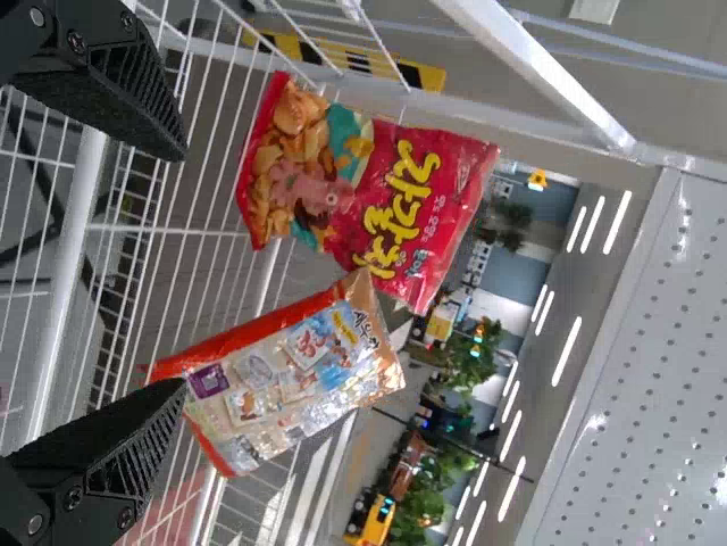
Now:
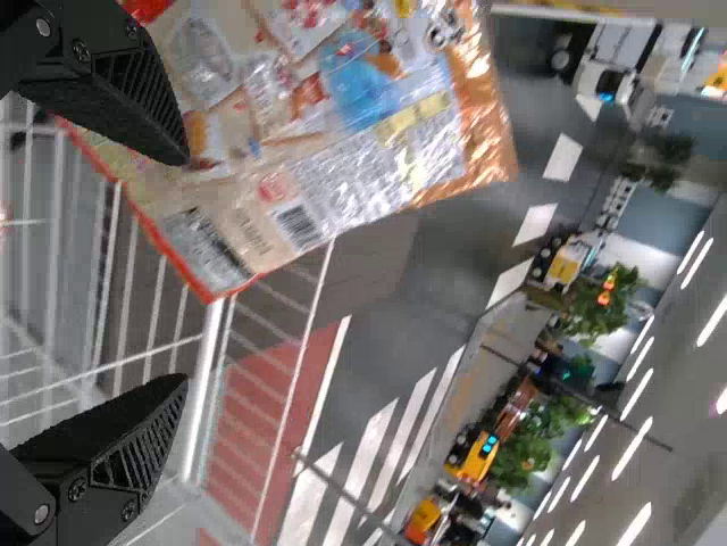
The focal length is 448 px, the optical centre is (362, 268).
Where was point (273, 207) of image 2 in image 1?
[283, 429]
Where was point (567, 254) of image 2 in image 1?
[441, 313]
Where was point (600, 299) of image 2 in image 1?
[472, 352]
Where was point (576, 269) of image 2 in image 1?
[450, 325]
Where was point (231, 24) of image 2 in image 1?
[273, 357]
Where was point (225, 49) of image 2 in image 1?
[269, 367]
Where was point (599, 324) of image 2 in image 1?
[473, 375]
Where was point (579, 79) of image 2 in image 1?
hidden
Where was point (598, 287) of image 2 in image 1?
[469, 340]
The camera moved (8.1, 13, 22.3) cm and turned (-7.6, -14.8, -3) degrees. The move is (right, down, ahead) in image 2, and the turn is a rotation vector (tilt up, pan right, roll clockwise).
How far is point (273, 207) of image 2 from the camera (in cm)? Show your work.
Same point in image 1: (283, 429)
Lens distortion: small
With the camera's turn undone = (283, 429) rotated by (7.6, 14.8, 3) degrees = (394, 362)
Parallax in y = 362 - 207 = 155 px
Pixels from centre = 362 - 268 = 94 px
Depth = (focal length · move down - pixels from centre · move ahead) / parallax = (448 · 13 - 94 · 22.3) / 155 = (5824 - 2096.2) / 155 = 3727.8 / 155 = 24.1 cm
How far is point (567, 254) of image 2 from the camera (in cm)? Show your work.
Same point in image 1: (441, 313)
Lens distortion: small
With the camera's turn undone = (441, 313) rotated by (7.6, 14.8, 3) degrees = (567, 262)
Parallax in y = 262 - 254 = 8 px, too small to triangulate
Depth by eye ≈ 734.7 cm
